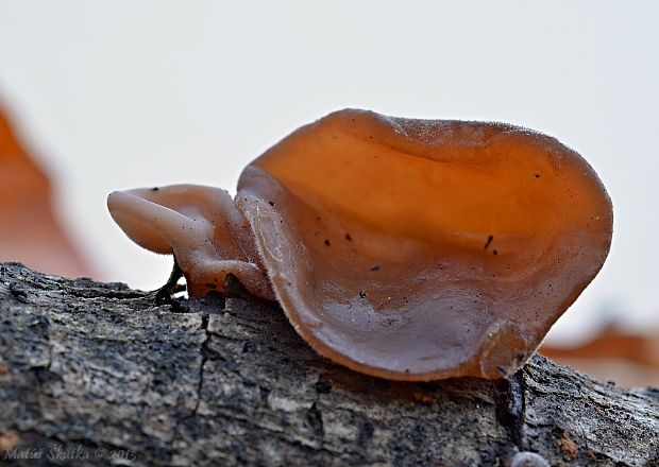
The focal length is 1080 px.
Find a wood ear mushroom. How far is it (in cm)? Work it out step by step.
Pixel: (398, 241)
Edge pixels: (113, 215), (606, 249)
Size in pixels = √((606 − 113)² + (249 − 215)²) = 494 px
Actual size ≈ 6.3 cm
Depth = focal length × actual size / size in pixels = 1080 × 6.3 / 494 = 13.8 cm
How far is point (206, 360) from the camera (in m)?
0.122
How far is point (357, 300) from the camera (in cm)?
13.5
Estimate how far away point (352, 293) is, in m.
0.136
